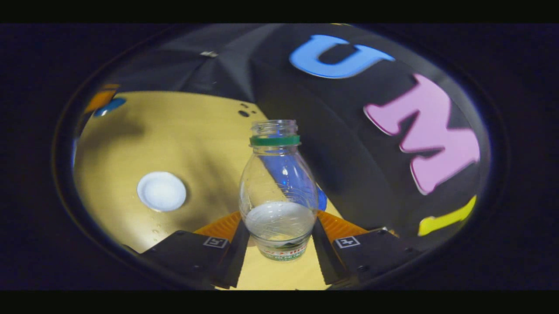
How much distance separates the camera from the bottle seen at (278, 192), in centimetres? 9.1 cm
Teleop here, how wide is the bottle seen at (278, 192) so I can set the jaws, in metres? 0.055 m
